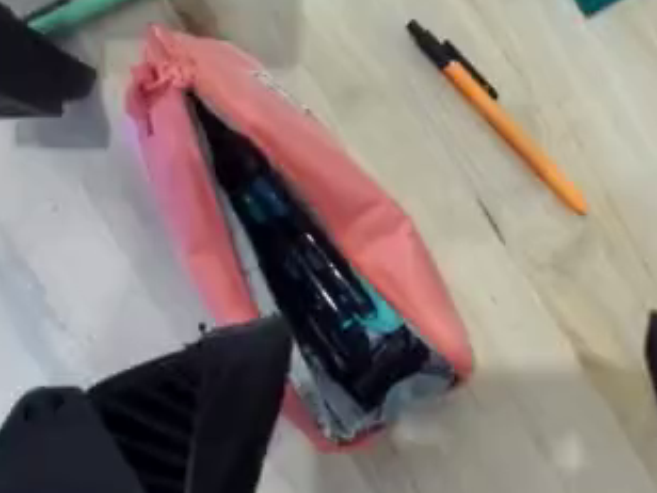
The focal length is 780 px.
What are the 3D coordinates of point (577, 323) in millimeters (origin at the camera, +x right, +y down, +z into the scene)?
(140, 43, 426)

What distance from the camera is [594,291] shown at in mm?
427

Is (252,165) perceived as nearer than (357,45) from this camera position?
Yes

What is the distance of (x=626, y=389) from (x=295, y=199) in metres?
0.211

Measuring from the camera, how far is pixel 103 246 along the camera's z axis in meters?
0.454

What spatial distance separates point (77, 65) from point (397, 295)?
0.211 m

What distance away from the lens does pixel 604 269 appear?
428 millimetres

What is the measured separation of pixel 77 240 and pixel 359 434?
0.195 metres

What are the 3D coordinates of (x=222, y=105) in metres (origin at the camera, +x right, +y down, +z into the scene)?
(-0.046, -0.063, 0.368)

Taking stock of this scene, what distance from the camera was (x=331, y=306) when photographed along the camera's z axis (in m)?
0.407

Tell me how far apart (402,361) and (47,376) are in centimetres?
19.2

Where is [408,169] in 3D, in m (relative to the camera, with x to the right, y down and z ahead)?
(0.046, -0.044, 0.444)

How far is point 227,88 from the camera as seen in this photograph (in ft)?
1.206

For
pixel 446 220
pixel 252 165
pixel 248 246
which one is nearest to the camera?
pixel 248 246

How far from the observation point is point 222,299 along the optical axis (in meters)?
0.364

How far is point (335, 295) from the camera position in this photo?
0.406 metres

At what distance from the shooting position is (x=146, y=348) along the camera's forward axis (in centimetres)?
44.6

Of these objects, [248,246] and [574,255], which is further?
[574,255]

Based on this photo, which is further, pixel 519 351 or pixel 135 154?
pixel 135 154

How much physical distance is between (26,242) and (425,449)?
0.244 metres

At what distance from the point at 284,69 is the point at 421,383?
196 mm

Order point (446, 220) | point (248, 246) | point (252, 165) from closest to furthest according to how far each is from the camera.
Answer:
1. point (248, 246)
2. point (252, 165)
3. point (446, 220)

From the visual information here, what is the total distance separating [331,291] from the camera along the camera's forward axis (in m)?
0.407
